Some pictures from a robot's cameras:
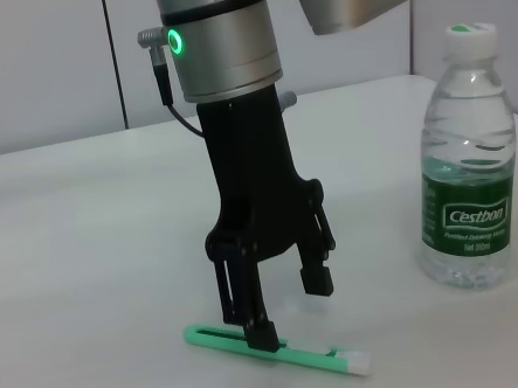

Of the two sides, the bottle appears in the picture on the right.
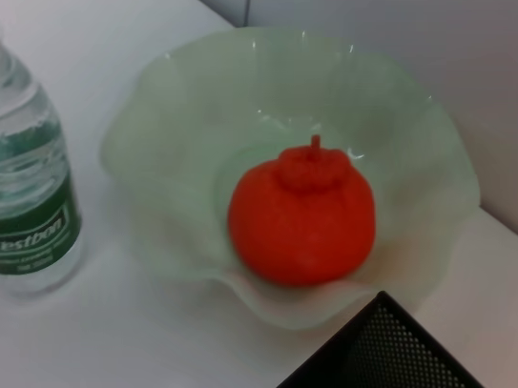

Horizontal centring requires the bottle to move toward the right.
